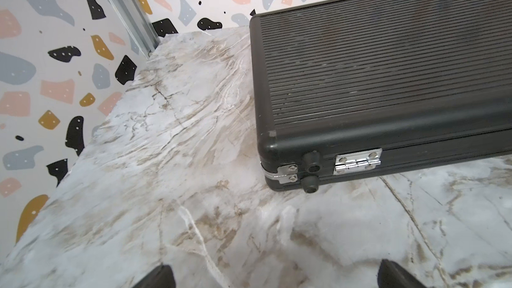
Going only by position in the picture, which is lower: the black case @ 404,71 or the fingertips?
the fingertips
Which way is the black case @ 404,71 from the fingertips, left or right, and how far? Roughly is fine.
0.10 m right
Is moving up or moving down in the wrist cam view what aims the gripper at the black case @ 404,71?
up
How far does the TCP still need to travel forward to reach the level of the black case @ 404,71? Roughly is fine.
0.11 m
